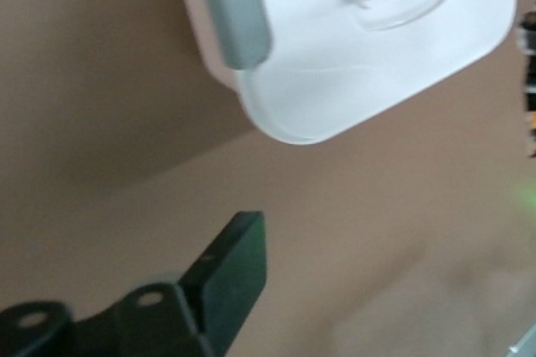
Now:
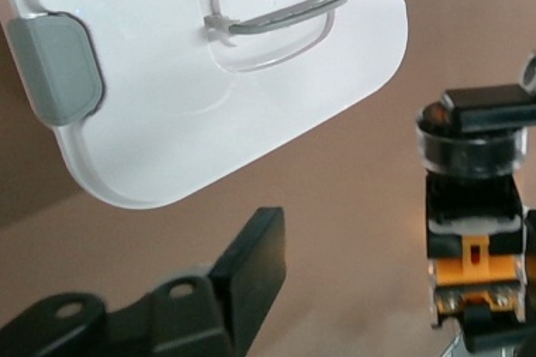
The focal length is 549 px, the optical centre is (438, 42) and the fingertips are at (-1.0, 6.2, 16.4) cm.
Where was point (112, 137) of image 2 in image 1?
[277, 81]
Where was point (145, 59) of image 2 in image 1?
[301, 17]
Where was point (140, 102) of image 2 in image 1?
[298, 53]
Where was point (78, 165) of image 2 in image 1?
[252, 104]
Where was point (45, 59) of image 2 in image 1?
[230, 15]
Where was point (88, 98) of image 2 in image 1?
[260, 47]
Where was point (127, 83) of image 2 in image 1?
[288, 37]
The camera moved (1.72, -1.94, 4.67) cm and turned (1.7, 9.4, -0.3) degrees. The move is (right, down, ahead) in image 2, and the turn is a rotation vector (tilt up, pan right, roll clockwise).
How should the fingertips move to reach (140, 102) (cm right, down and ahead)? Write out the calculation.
Match in image 1: (298, 53)
Lens distortion: small
Without the rotation = (298, 53) rotated by (-1.7, -9.4, 0.3) degrees = (197, 69)
Parallax in x = 197 - 140 = 57 px
Pixels from centre = 197 - 438 = -241 px
Depth = (focal length · move right - pixels from centre · move ahead) / parallax = (549 · 1.72 - (-241) · 4.67) / 57 = (944.28 - (-1125.47)) / 57 = 2069.75 / 57 = 36.3 cm
Right of the camera ≈ -19.9 cm
Down from the camera ≈ 4.0 cm
Offset = (right, down, depth) - fingertips = (-19.9, 4.0, 36.3) - (-1.0, 6.2, 16.4) = (-18.9, -2.2, 19.9) cm
Between the fingers? no
